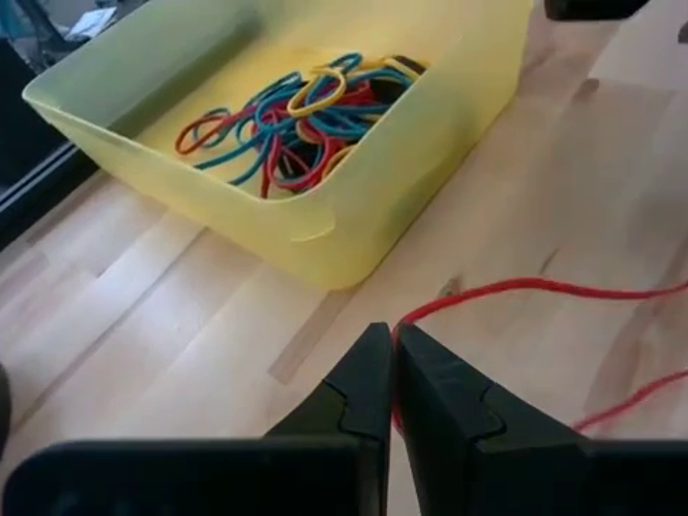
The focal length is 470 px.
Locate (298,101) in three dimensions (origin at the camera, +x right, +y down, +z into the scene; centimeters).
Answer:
(-2.3, -7.9, 23.4)

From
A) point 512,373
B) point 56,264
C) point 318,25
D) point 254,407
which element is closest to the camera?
point 512,373

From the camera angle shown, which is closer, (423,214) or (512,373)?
(512,373)

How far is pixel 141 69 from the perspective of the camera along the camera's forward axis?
1.109 ft

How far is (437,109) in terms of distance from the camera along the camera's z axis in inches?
7.67

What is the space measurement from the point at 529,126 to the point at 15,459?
284 mm

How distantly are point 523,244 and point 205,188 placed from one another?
5.17 inches

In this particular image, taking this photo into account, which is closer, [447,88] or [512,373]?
[512,373]

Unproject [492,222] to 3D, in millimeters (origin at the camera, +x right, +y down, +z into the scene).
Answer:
(66, -15, 204)

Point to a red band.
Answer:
(562,288)

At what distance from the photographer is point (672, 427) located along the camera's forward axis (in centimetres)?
13.6

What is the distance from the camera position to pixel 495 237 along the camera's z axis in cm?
19.9

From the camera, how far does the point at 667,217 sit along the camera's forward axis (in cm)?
18.1

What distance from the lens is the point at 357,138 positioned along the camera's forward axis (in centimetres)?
22.1

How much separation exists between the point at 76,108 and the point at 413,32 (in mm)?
230

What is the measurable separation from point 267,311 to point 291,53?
23.7 cm

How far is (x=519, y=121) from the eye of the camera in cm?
24.2

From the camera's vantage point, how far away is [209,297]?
0.225m
